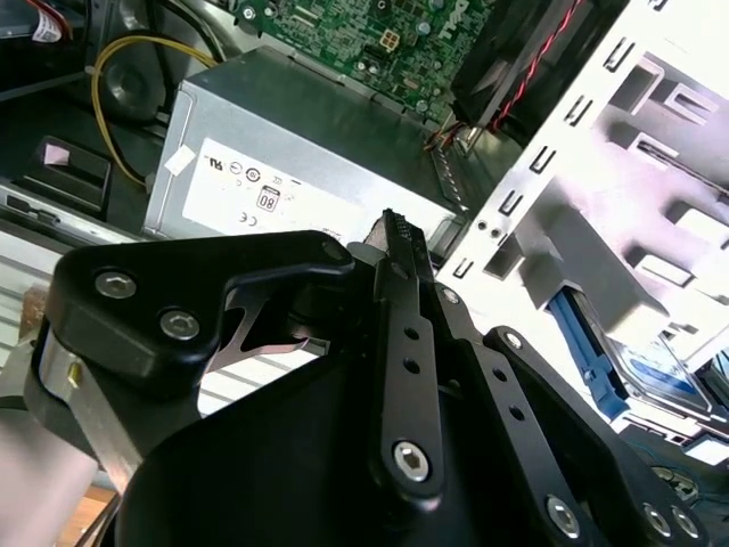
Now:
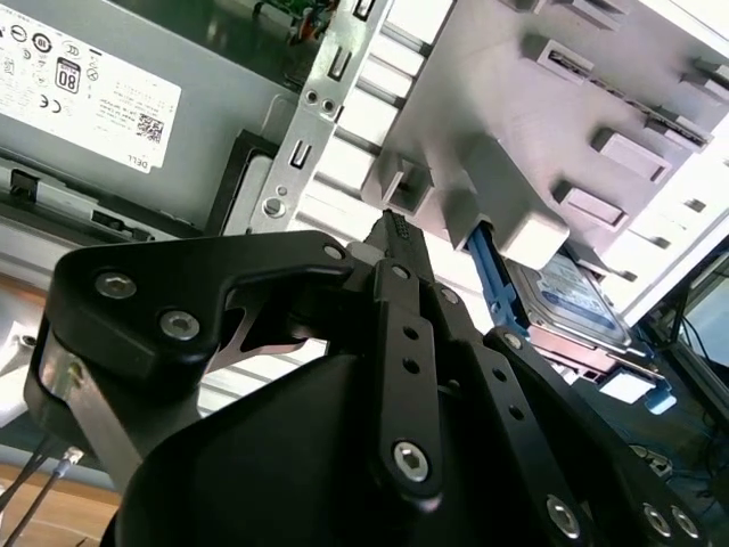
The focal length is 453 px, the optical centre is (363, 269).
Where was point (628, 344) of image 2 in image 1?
[710, 410]
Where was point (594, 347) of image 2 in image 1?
[684, 416]
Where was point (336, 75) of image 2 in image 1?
[506, 211]
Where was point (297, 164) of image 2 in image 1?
[459, 275]
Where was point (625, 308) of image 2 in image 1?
[685, 358]
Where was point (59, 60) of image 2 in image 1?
[264, 188]
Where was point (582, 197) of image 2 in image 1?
[655, 262]
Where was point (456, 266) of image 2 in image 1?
[528, 317]
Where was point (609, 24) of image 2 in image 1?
[696, 120]
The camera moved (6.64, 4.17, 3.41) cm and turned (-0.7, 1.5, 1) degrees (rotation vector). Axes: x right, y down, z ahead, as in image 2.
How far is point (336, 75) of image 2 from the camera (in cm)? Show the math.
Same point in image 1: (506, 211)
Lens distortion: small
Corrected for the turn = (506, 211) rotated by (0.7, -1.5, -1) degrees = (492, 203)
Parallax in x = 492 - 336 = 156 px
Pixels from centre = 492 - 363 = 129 px
Depth = (focal length * move right - pixels from centre * move ahead) / parallax = (453 * 6.64 - 129 * 3.41) / 156 = (3007.92 - 439.89) / 156 = 2568.03 / 156 = 16.5 cm
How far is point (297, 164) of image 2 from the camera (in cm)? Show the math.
Same point in image 1: (459, 275)
Lens distortion: small
Corrected for the turn = (459, 275) rotated by (0.7, -1.5, -1) degrees = (447, 268)
Parallax in x = 447 - 297 = 150 px
Pixels from centre = 447 - 363 = 84 px
Depth = (focal length * move right - pixels from centre * move ahead) / parallax = (453 * 6.64 - 84 * 3.41) / 150 = (3007.92 - 286.44) / 150 = 2721.48 / 150 = 18.1 cm
